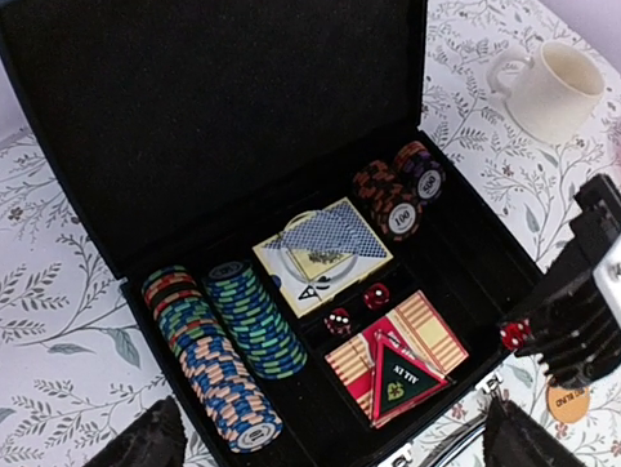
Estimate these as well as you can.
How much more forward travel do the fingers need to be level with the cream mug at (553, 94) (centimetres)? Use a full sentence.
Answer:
To be level with the cream mug at (553, 94), the gripper must still advance 36.7 centimetres.
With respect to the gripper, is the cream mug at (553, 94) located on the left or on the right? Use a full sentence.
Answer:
With respect to the fingers, the cream mug at (553, 94) is located on the right.
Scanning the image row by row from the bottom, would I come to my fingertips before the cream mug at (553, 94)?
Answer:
Yes.
